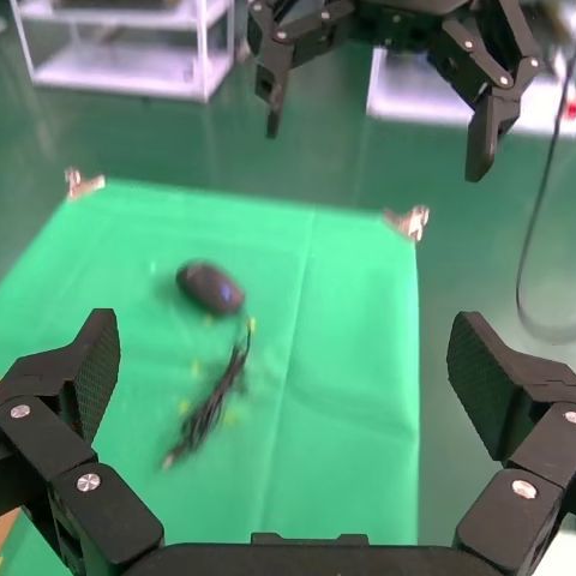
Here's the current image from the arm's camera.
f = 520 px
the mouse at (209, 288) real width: 5.2 cm
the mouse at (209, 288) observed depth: 64.5 cm
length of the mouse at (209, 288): 9.0 cm
